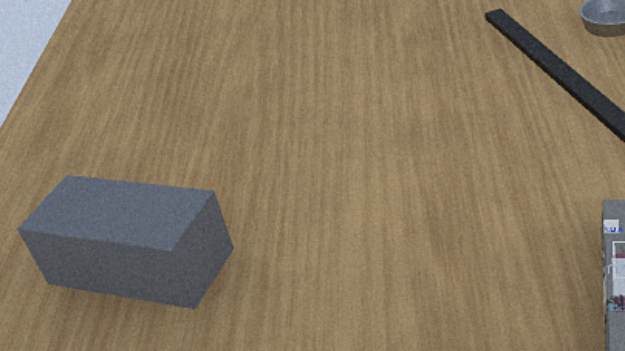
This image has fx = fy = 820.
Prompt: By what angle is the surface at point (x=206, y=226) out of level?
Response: around 90 degrees

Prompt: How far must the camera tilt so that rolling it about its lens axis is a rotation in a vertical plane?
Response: around 36 degrees

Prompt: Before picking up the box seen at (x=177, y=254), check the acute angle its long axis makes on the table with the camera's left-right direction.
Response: around 22 degrees

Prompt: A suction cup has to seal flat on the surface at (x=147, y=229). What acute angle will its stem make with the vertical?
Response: around 0 degrees

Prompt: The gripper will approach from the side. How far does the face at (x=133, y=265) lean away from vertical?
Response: around 0 degrees

